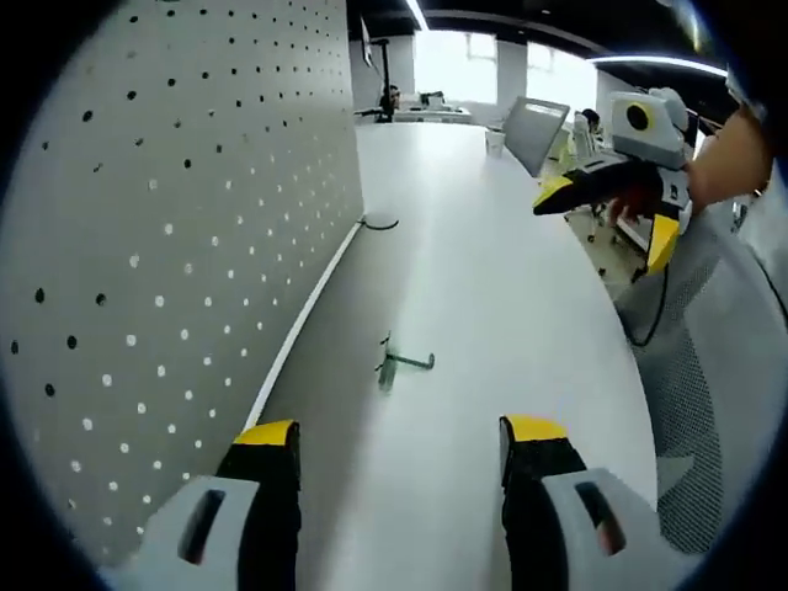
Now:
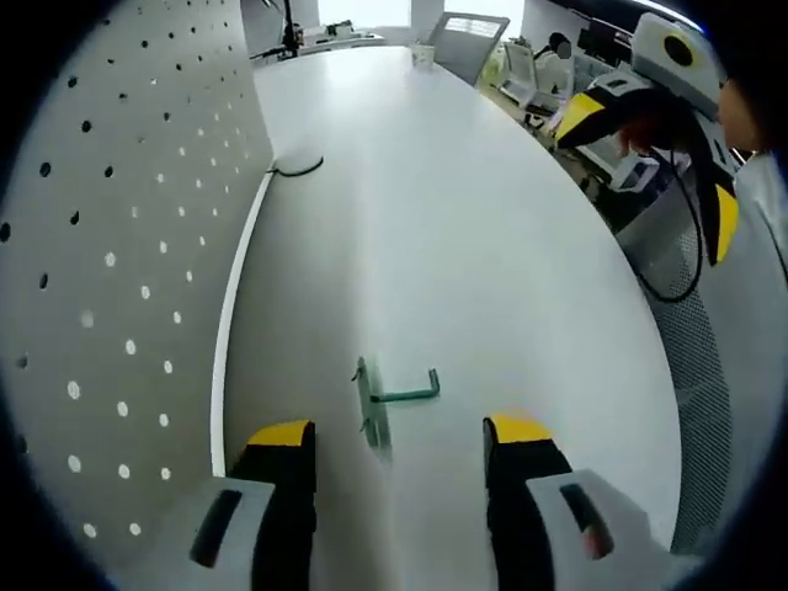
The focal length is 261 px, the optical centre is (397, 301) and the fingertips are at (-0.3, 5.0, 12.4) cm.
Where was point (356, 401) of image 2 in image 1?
[378, 357]
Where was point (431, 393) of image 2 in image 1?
[427, 366]
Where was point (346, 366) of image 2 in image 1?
[379, 335]
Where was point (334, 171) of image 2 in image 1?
[406, 230]
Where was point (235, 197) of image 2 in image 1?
[325, 228]
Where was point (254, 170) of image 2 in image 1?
[345, 214]
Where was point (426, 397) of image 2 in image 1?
[424, 367]
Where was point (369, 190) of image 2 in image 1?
[427, 247]
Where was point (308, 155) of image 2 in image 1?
[389, 215]
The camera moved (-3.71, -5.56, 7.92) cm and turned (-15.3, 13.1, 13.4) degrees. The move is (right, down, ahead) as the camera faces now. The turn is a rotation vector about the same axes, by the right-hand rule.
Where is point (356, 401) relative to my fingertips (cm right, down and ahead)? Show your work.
Match in image 1: (378, 357)
Lens distortion: small
With the camera's turn undone = (378, 357) rotated by (15.3, -13.1, -13.4) degrees = (323, 298)
Disparity in y = 298 − 401 = -103 px
Pixels from centre = 298 − 301 = -3 px
Depth = (focal length × move down − pixels from centre × move ahead) ÷ disparity = (261 × (-5.56) − (-3) × 7.92) ÷ (-103) = (-1451.16 − (-23.76)) ÷ (-103) = -1427.4 ÷ (-103) = 13.9 cm
Right of the camera ≈ -2.3 cm
Down from the camera ≈ 5.7 cm
Offset = (right, down, depth) − fingertips = (-2.3, 5.7, 13.9) − (-0.3, 5.0, 12.4) = (-2.0, 0.7, 1.5) cm
Is that point where the fingertips would close? maybe
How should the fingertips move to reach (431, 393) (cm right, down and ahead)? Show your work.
Match in image 1: (427, 366)
Lens distortion: small
With the camera's turn undone = (427, 366) rotated by (15.3, -13.1, -13.4) degrees = (373, 294)
Disparity in y = 294 − 393 = -99 px
Pixels from centre = 294 − 301 = -7 px
Depth = (focal length × move down − pixels from centre × move ahead) ÷ disparity = (261 × (-5.56) − (-7) × 7.92) ÷ (-99) = (-1451.16 − (-55.44)) ÷ (-99) = -1395.72 ÷ (-99) = 14.1 cm
Right of the camera ≈ 1.9 cm
Down from the camera ≈ 5.2 cm
Offset = (right, down, depth) − fingertips = (1.9, 5.2, 14.1) − (-0.3, 5.0, 12.4) = (2.2, 0.2, 1.7) cm
Is that point where the fingertips would close? no
